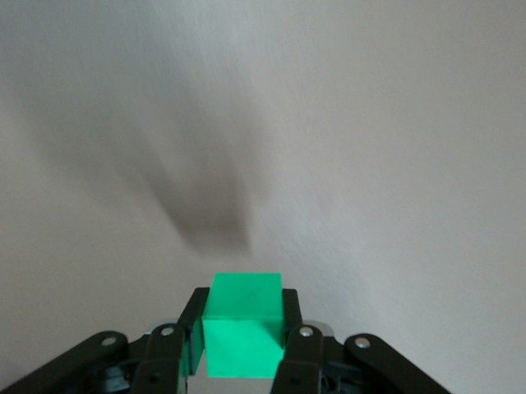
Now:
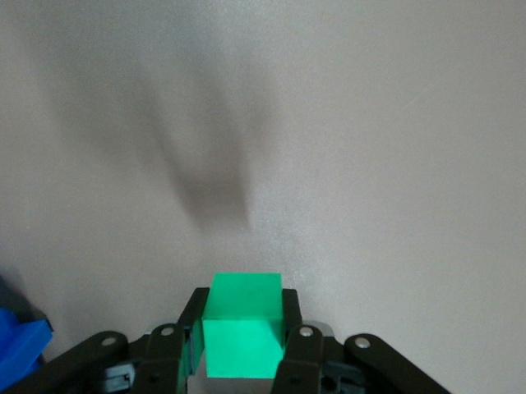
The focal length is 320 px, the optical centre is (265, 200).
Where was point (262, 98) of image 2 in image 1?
[264, 245]
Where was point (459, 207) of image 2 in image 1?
[485, 299]
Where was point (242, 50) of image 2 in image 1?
[236, 209]
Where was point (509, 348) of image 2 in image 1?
out of view
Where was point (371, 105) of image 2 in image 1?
[372, 229]
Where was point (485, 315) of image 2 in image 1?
out of view
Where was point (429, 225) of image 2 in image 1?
[457, 322]
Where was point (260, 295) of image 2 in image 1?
moved
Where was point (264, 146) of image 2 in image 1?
hidden
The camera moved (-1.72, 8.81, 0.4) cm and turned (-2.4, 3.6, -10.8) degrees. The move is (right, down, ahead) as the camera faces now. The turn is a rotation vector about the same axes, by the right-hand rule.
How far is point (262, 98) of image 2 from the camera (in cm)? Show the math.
Same point in image 1: (264, 245)
Lens distortion: small
Corrected for the turn = (264, 245) rotated by (2.4, -3.6, 10.8) degrees = (237, 229)
Parallax in y = 229 - 98 = 131 px
Pixels from centre = 229 - 200 = 29 px
Depth = (focal length · move down - pixels from centre · move ahead) / parallax = (320 · 8.81 - 29 · 0.4) / 131 = (2819.2 - 11.6) / 131 = 2807.6 / 131 = 21.4 cm
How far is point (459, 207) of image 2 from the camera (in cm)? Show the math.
Same point in image 1: (485, 299)
Lens distortion: small
Corrected for the turn = (485, 299) rotated by (2.4, -3.6, 10.8) degrees = (434, 317)
Parallax in y = 317 - 207 = 110 px
Pixels from centre = 317 - 200 = 117 px
Depth = (focal length · move down - pixels from centre · move ahead) / parallax = (320 · 8.81 - 117 · 0.4) / 110 = (2819.2 - 46.8) / 110 = 2772.4 / 110 = 25.2 cm
